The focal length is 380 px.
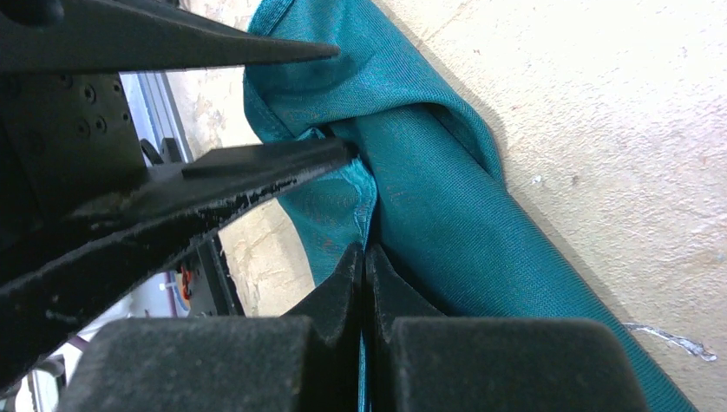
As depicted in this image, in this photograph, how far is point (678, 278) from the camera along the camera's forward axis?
7.9cm

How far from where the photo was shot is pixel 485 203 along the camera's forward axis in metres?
0.103

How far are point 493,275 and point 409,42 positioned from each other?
80 mm

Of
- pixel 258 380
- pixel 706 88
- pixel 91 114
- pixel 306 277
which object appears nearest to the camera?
pixel 258 380

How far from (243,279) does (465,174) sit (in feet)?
0.720

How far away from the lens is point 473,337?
32 millimetres

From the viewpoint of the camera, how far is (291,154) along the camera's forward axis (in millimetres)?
130

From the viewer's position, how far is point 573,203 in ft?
0.310

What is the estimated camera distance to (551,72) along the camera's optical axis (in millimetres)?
96

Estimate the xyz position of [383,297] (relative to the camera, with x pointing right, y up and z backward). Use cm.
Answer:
(0.5, -2.2, -8.9)

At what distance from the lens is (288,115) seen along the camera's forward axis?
0.486 ft

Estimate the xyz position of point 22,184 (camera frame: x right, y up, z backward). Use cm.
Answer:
(-8.8, 0.6, -9.7)

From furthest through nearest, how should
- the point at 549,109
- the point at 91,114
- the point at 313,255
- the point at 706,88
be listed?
1. the point at 313,255
2. the point at 91,114
3. the point at 549,109
4. the point at 706,88

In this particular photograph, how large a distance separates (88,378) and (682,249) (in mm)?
102

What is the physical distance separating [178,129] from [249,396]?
394 millimetres

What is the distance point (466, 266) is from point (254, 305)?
199mm

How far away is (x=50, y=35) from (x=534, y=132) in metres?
0.112

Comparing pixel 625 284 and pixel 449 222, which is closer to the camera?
pixel 625 284

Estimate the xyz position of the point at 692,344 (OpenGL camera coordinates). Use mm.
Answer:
(70, -30, -78)

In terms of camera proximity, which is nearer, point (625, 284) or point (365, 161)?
point (625, 284)

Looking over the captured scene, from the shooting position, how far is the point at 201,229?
0.352 feet

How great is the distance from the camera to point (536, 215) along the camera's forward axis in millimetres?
102

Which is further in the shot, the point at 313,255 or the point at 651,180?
the point at 313,255
